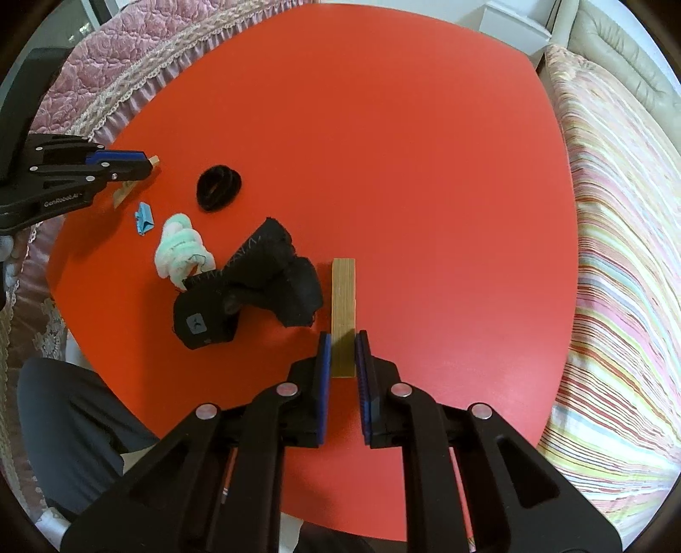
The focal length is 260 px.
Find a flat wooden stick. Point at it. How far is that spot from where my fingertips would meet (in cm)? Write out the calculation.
Where the fingertips would meet: at (342, 348), depth ≈ 12.9 cm
Flat wooden stick: at (343, 317), depth ≈ 12.9 cm
Ahead = object depth - fingertip depth = 12.9 - 12.9 = 0.0 cm
Right of the fingertips ≈ 0.1 cm
Down from the fingertips ≈ -1.6 cm
Total distance = √(ahead² + right² + down²) = √(0.0² + 0.1² + (-1.6)²) = 1.6 cm
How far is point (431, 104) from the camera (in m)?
0.200
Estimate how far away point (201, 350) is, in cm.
14.1
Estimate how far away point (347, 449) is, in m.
0.123
